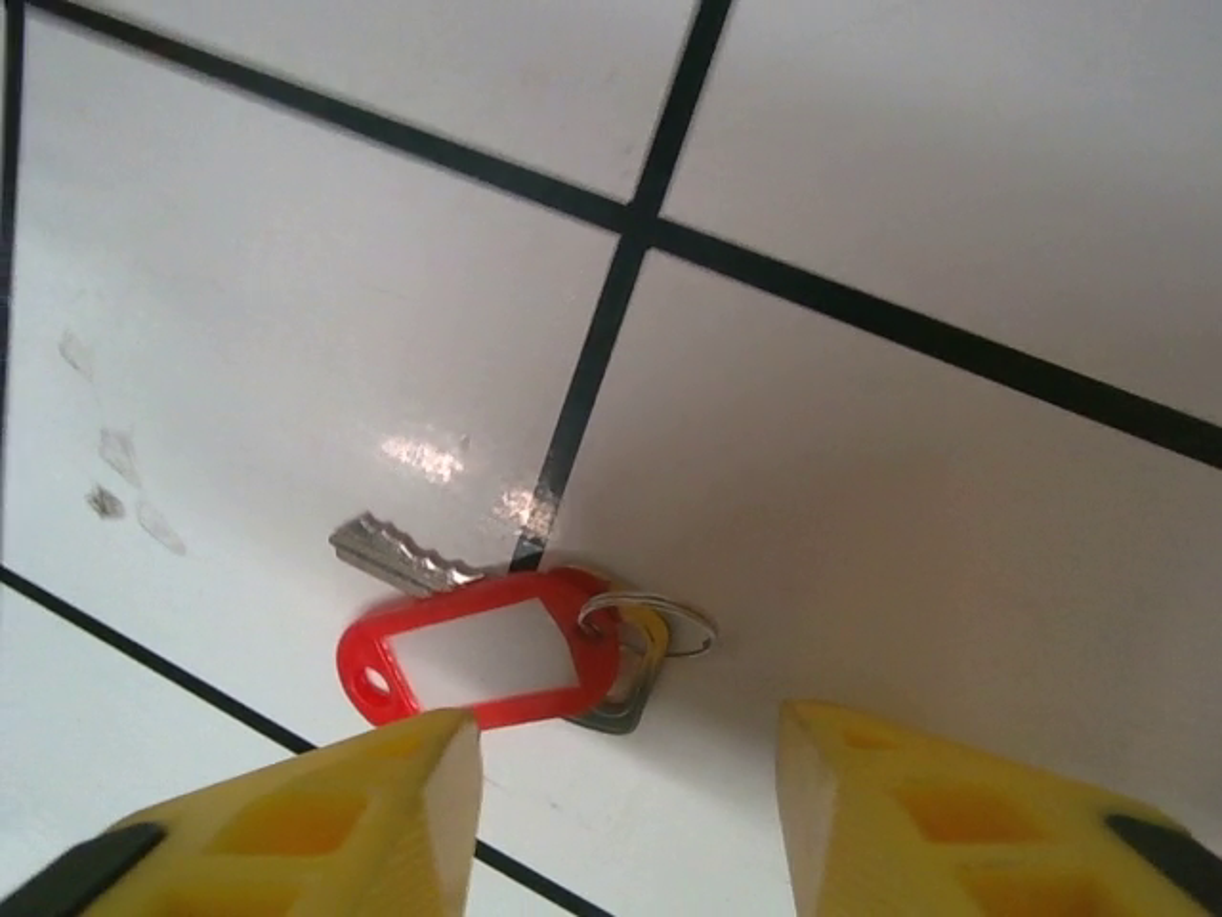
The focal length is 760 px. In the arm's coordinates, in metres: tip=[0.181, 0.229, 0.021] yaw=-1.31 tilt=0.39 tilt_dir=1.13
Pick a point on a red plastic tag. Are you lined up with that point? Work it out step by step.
Red plastic tag: pixel (487, 656)
Where the gripper would land: (653, 694)
Error right in the picture ≈ -0.025 m
Error up in the picture ≈ 0.003 m
Picture right, in the arm's axes = (cos(yaw), sin(yaw)) = (cos(-1.31), sin(-1.31)) = (0.258, -0.966)
Picture up, in the arm's axes = (-sin(yaw), cos(yaw)) = (0.966, 0.258)
Move = error right · picture right + error up · picture up = -0.025 · (0.258, -0.966) + 0.003 · (0.966, 0.258) = (-0.004, 0.025) m
Target = tip + move = (0.181, 0.229) + (-0.004, 0.025) = (0.177, 0.254) m
Length of the move = √((-0.004)² + 0.025²) = 0.025 m
Lined up (within 0.02 m)? 0.025 ≥ 0.02, so no
